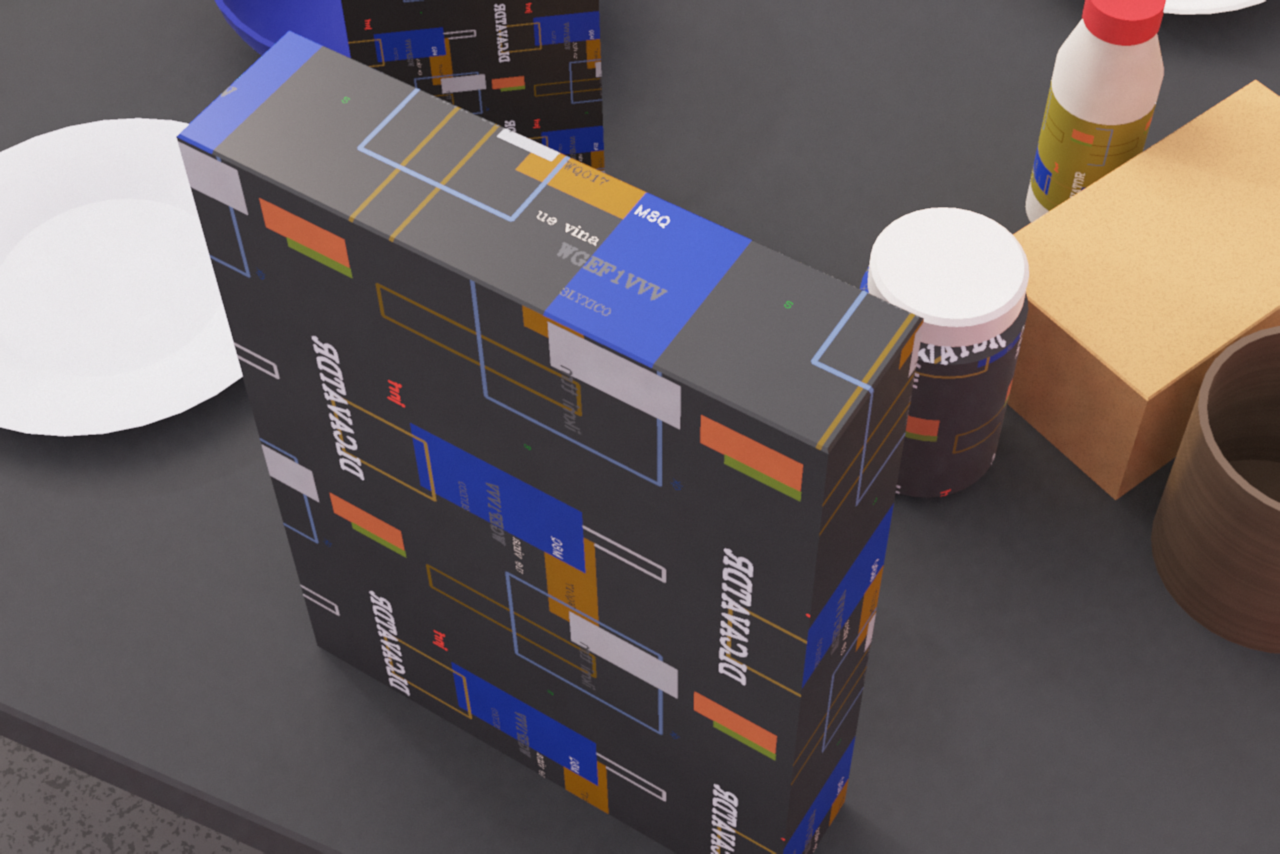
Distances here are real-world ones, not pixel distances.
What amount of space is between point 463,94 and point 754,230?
0.164 metres

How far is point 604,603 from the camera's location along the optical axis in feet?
1.886

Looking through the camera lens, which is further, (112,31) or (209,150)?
(112,31)

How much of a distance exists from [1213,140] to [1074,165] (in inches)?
2.18

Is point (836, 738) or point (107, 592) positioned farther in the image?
point (107, 592)

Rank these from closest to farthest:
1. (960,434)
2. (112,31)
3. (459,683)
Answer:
(459,683)
(960,434)
(112,31)

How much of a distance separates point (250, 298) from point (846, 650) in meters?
0.200

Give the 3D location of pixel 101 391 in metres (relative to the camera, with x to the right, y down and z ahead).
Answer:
(-0.216, -0.014, 0.793)

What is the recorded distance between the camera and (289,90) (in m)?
0.529

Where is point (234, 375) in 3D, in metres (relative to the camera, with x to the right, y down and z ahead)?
(-0.162, -0.021, 0.790)

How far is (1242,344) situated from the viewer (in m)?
0.707

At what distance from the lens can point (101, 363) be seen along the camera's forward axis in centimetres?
80.9

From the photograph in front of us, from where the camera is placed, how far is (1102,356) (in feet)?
2.388

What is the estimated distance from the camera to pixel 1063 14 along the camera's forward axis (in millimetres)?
935

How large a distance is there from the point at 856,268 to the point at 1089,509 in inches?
5.88

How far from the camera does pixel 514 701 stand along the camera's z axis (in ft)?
2.181

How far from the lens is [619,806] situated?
0.679 meters
